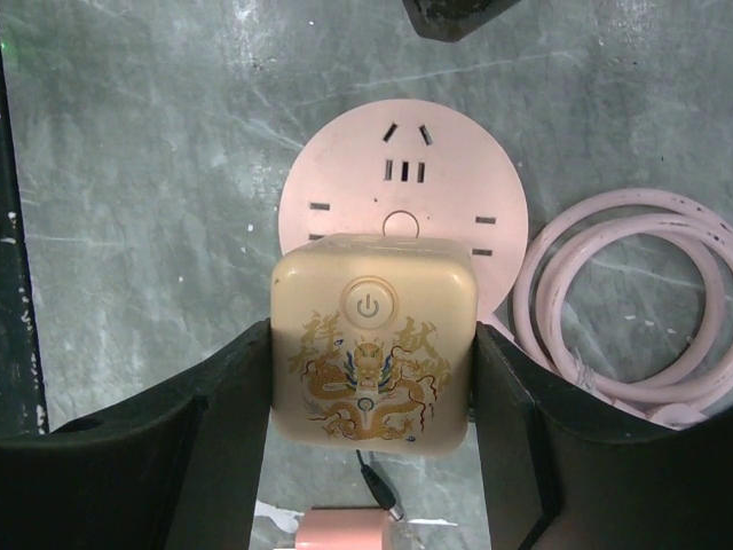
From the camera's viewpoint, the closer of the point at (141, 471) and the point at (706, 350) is the point at (141, 471).
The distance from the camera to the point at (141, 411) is eighty-four millimetres.
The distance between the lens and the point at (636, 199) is two hundred two millimetres.
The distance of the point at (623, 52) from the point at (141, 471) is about two hundred twenty-five millimetres.
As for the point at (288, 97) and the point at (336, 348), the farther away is the point at (288, 97).
